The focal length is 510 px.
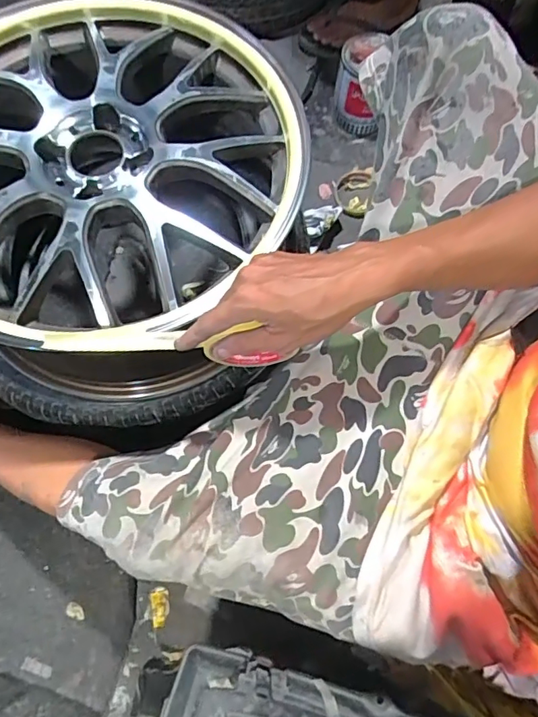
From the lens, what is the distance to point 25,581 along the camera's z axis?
72.3cm

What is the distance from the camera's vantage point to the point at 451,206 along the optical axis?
1.565 feet

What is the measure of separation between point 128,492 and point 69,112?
1.362ft

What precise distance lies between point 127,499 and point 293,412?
0.603 ft

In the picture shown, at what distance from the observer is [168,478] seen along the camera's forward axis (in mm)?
508

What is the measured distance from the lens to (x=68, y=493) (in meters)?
0.543

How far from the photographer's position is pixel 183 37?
62.3 centimetres

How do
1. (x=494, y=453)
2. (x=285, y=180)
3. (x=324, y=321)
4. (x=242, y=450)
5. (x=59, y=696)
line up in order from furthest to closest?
(x=59, y=696), (x=285, y=180), (x=242, y=450), (x=494, y=453), (x=324, y=321)

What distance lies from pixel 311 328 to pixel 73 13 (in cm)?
52.3

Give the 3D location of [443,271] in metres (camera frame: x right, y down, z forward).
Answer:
(0.136, -0.068, 0.399)

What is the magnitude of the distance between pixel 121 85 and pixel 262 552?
531 mm

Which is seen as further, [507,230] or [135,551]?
[135,551]

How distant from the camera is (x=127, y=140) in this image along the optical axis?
1.896 ft

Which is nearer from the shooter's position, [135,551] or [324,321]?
[324,321]

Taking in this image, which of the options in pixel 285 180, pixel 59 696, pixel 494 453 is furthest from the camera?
pixel 59 696

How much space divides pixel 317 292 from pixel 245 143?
261 millimetres

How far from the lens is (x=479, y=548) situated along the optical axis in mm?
443

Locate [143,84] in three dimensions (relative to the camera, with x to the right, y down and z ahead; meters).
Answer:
(-0.153, -0.334, 0.622)

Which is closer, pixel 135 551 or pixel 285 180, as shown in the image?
pixel 135 551

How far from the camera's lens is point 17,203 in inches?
20.49

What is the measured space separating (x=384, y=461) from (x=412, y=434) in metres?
0.035

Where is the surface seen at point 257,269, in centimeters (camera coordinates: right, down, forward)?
(-1.0, -7.2, 41.4)

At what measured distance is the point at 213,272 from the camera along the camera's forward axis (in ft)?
2.847
